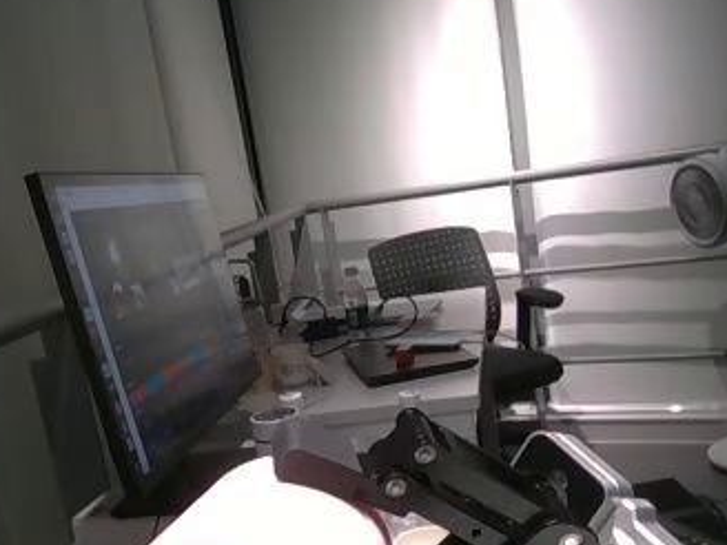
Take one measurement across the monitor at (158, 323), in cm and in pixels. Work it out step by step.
Physical span ≈ 35.9 cm
Edge pixels: (113, 175), (195, 442)
Span in the image = √((195 − 113)² + (442 − 175)²) = 279 px
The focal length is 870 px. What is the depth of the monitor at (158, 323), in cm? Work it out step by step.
Depth = focal length × physical span / span in the image = 870 × 35.9 / 279 = 111.9 cm
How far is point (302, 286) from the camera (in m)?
3.00
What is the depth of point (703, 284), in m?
2.85
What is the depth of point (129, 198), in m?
1.11
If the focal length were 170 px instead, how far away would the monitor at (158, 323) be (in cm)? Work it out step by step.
Depth = focal length × physical span / span in the image = 170 × 35.9 / 279 = 21.9 cm
